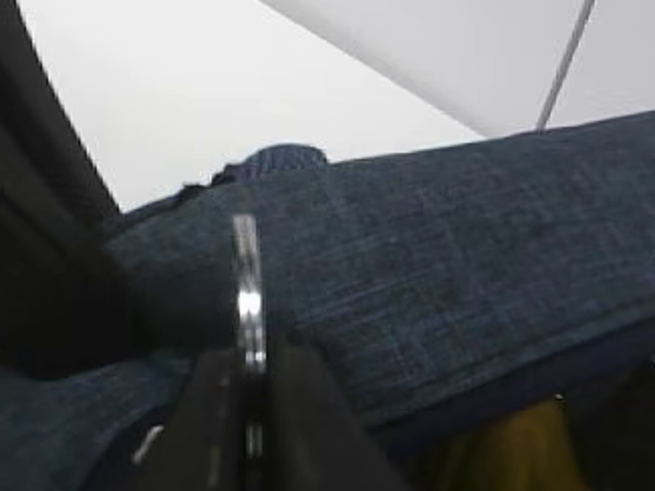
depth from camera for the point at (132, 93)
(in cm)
65.2 cm
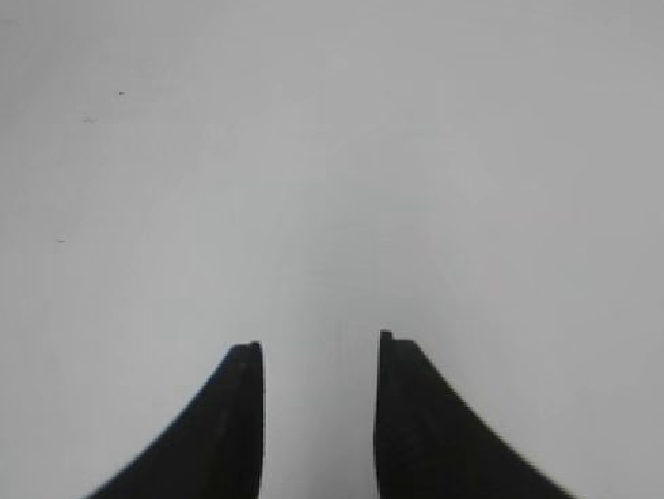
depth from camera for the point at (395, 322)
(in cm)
37.2 cm
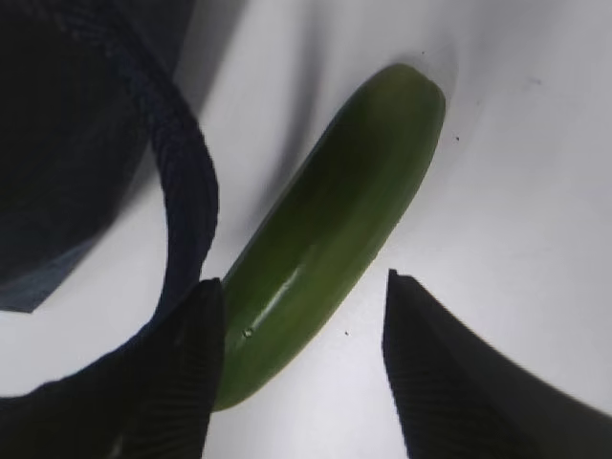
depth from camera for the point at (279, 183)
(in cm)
22.7 cm
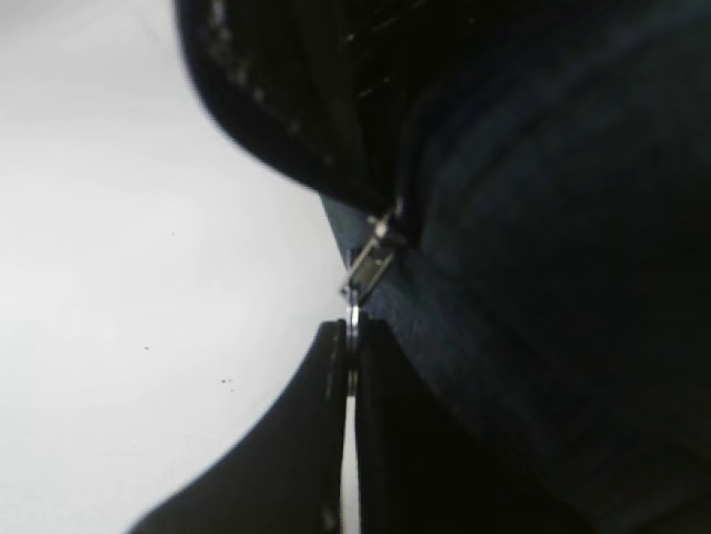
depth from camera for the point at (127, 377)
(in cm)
18.1 cm
